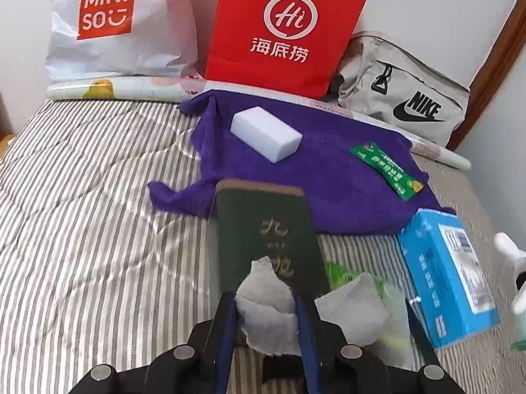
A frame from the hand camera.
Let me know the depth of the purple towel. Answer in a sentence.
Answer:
The depth is 0.356 meters.
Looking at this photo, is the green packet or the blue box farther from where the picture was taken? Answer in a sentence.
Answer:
The green packet is the more distant one.
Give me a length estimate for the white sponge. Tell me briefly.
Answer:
Roughly 0.089 meters.
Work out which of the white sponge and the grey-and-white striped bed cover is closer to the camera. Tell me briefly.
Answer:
The grey-and-white striped bed cover, it seems.
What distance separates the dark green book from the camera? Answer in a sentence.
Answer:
The depth is 0.192 meters.
